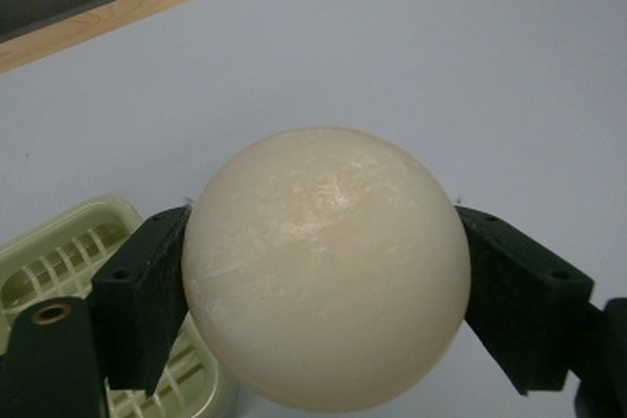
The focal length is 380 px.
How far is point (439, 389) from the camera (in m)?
0.18
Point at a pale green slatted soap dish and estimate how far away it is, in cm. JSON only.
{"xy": [39, 269], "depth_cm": 18.9}
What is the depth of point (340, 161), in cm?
8.1
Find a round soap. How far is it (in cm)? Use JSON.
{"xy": [328, 281], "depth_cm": 7.1}
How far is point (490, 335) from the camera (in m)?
0.08
